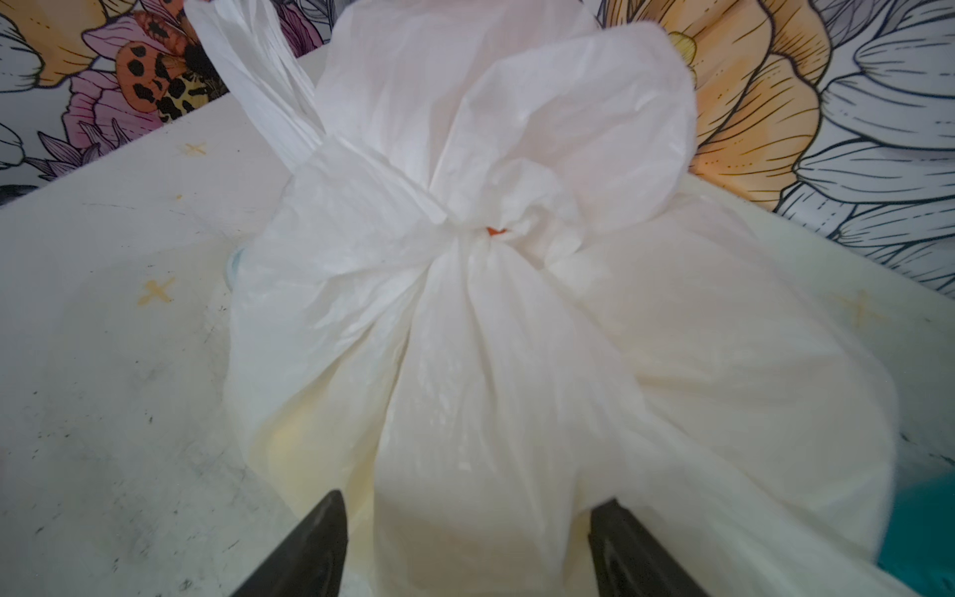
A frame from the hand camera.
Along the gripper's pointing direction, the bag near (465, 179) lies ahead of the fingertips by 5.1 cm.
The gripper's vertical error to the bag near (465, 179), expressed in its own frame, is 7.6 cm up.
